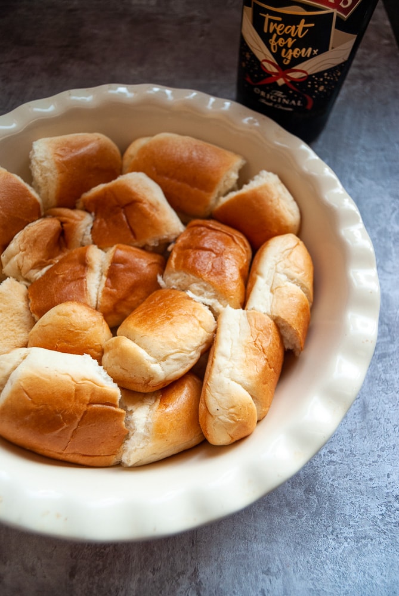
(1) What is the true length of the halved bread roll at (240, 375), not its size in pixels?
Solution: 8.5cm
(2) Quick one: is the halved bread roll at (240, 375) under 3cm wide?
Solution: No
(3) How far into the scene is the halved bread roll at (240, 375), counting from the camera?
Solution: 38.1cm
